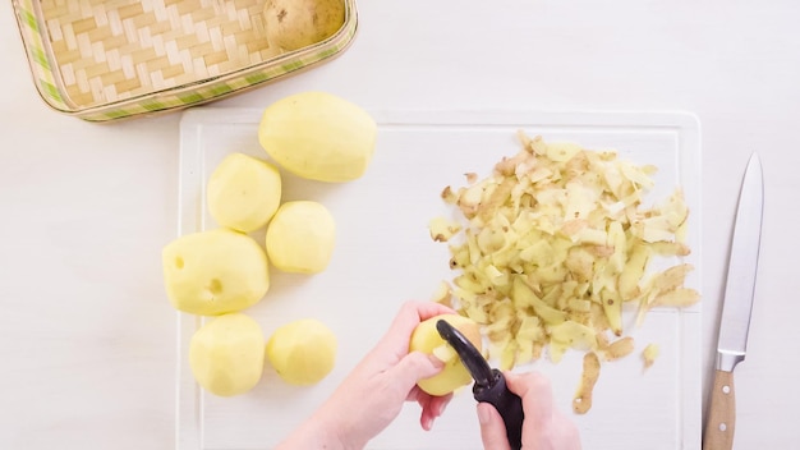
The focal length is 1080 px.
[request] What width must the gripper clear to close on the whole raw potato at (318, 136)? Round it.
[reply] Probably around 3 inches.
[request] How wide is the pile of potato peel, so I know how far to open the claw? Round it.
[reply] Around 9 inches, I'd say.
